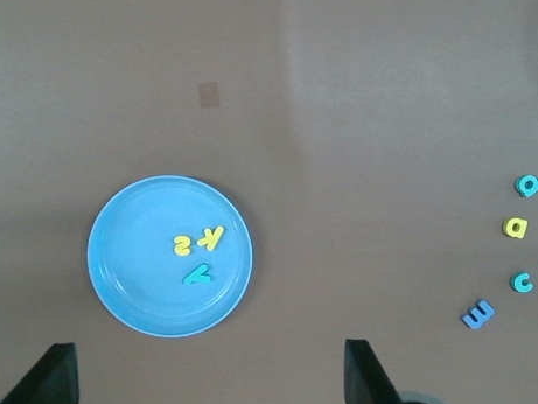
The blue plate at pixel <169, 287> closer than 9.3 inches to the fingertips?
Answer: No
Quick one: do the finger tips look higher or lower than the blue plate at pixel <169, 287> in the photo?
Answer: Lower
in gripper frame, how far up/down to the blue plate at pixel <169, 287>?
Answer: Down: 4.3 inches
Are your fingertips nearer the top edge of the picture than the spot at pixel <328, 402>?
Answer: Yes
